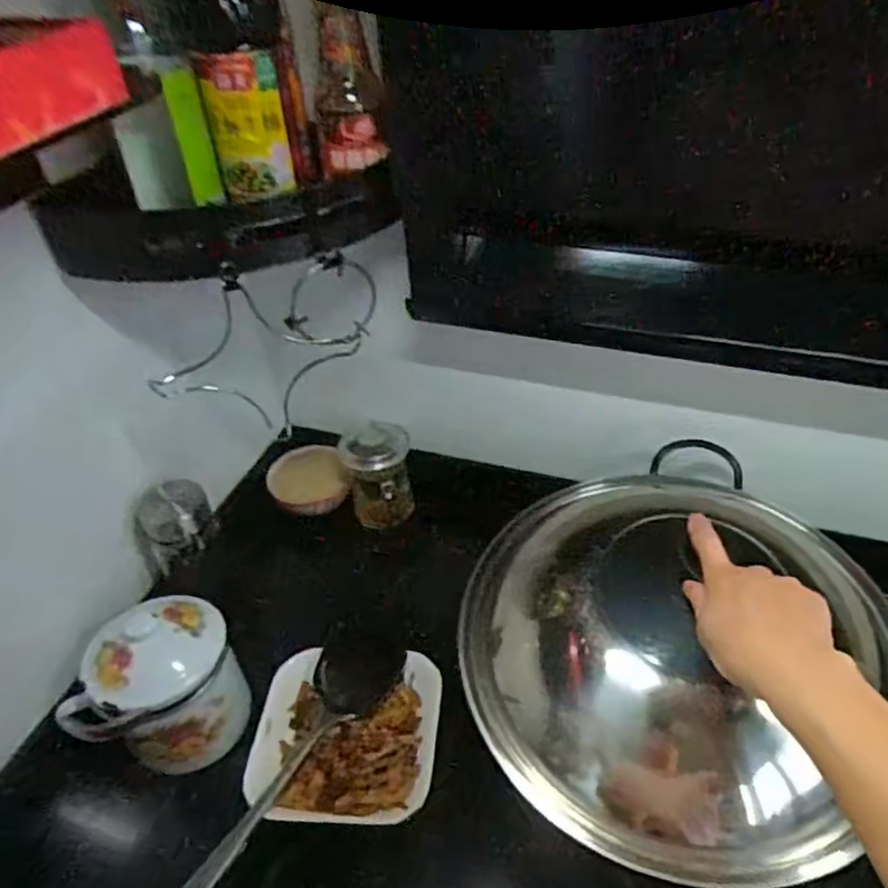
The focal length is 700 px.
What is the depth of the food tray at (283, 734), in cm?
70.2
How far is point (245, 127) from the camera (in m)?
0.562
